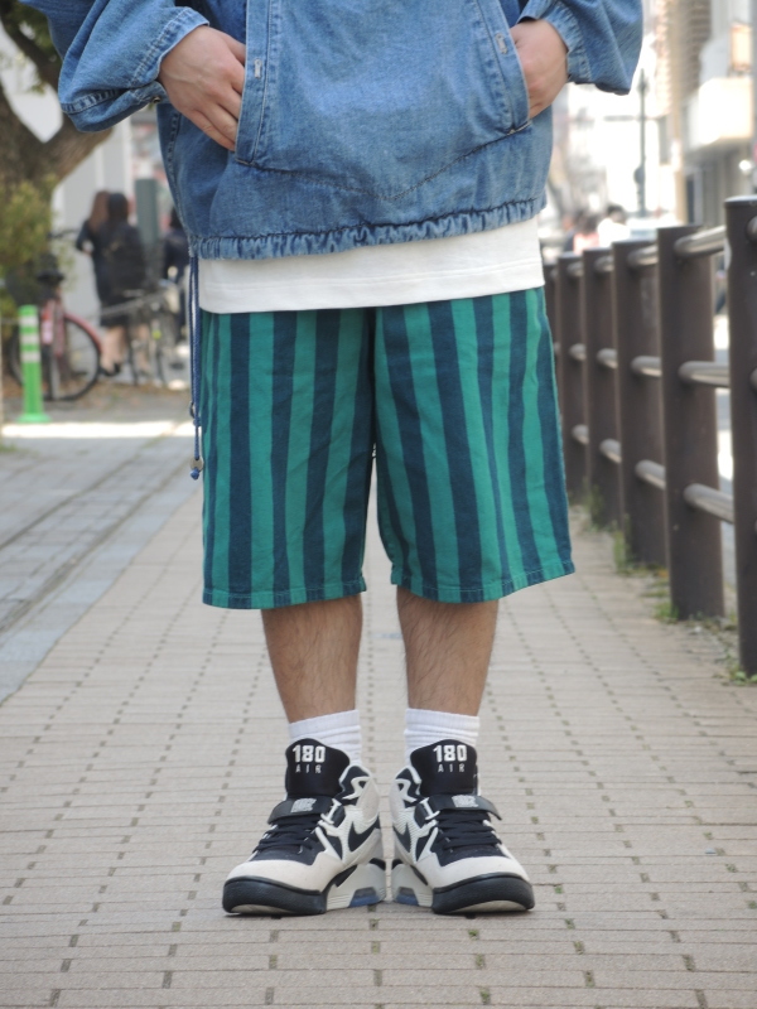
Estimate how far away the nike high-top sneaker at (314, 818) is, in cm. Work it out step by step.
Edge pixels: (303, 738), (303, 915)
Actual span parallel to the image plane ≈ 19.4 cm
Span in the image = 915 - 738 = 177 px
Focal length ≈ 5820 px
Distance from the camera = focal length * actual span / span in the image = 5820 * 19.4 / 177 = 637.9 cm
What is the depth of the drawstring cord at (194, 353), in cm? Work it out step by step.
Edge pixels: (192, 255), (196, 480)
Actual span parallel to the image plane ≈ 24.0 cm
Span in the image = sqrt((196 - 192)^2 + (480 - 255)^2) = 225 px
Distance from the camera = focal length * actual span / span in the image = 5820 * 24.0 / 225 = 620.8 cm
